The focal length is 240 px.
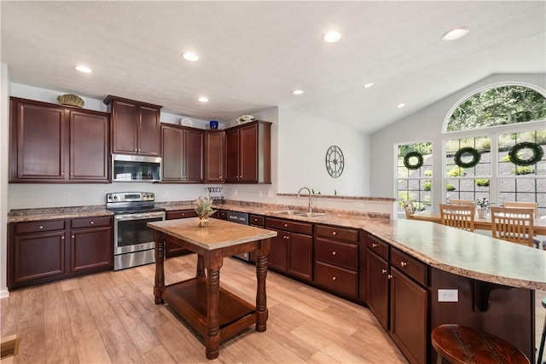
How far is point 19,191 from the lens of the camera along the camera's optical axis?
3494 mm

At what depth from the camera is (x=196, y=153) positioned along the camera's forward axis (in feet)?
16.5

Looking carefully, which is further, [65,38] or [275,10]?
[65,38]

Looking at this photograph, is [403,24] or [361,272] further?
[361,272]

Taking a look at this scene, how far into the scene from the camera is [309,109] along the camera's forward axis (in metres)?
5.10

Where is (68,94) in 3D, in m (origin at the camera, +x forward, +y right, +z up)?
(3.73, -3.18, 1.37)

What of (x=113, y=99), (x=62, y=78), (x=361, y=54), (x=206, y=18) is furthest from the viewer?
(x=113, y=99)

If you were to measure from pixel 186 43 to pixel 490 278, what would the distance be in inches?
118

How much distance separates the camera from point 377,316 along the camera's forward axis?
238cm

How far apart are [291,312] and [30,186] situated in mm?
4159

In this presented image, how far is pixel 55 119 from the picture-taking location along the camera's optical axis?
3.48 m

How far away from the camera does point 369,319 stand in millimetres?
2473

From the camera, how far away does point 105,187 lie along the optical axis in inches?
165

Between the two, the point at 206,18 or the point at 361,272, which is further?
the point at 361,272

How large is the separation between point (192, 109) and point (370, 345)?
15.1 feet

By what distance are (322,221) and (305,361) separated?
155cm

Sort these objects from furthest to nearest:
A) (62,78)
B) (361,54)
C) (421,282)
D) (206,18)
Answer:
(62,78) → (361,54) → (206,18) → (421,282)

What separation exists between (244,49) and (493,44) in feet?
8.78

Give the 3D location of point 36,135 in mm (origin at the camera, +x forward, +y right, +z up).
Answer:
(3346, -3304, 643)

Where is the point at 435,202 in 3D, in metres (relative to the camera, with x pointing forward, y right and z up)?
(6.41, 4.34, -0.55)

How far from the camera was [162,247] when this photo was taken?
2789mm

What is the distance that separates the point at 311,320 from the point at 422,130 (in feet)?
20.6

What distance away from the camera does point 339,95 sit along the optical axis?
4680 millimetres
